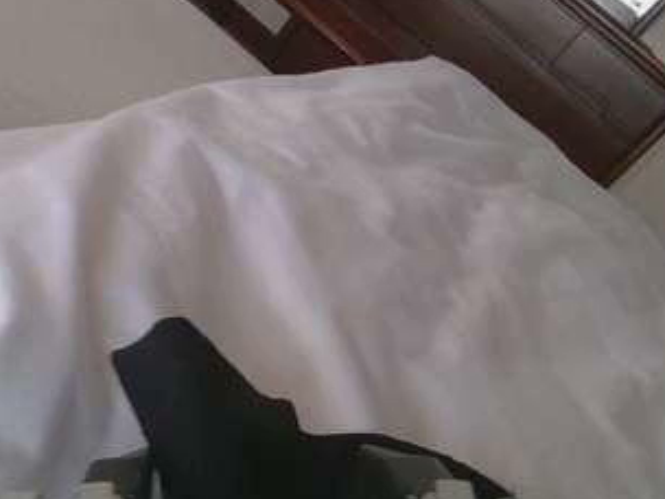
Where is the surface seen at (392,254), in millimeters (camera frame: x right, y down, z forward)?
(31, 3, 470)

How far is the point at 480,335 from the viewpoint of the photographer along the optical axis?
1.597 ft

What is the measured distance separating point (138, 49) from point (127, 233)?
2.633 ft

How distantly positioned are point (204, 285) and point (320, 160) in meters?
0.250

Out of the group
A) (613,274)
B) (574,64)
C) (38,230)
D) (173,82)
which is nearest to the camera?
(38,230)

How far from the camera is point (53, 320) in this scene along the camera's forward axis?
0.236 m

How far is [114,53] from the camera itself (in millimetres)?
986

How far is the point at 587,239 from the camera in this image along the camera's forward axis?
93.0 centimetres

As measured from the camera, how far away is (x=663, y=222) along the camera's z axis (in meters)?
3.318

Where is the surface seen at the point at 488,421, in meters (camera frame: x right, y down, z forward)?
(0.068, 0.077, 0.394)

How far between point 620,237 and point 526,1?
187.7cm

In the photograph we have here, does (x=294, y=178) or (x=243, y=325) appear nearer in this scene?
(x=243, y=325)

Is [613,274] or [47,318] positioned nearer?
[47,318]

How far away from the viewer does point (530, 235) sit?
793mm

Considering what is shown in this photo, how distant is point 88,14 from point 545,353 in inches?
28.66

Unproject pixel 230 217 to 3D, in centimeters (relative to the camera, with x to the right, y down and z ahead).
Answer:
(-4.6, -1.4, 38.4)

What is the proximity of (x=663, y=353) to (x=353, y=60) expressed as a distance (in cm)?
83.2

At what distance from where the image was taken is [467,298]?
0.527 meters

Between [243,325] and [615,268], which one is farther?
[615,268]

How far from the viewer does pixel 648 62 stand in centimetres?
278.4

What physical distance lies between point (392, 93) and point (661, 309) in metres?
0.347

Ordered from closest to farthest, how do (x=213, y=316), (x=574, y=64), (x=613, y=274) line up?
(x=213, y=316)
(x=613, y=274)
(x=574, y=64)

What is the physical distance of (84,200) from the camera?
299mm
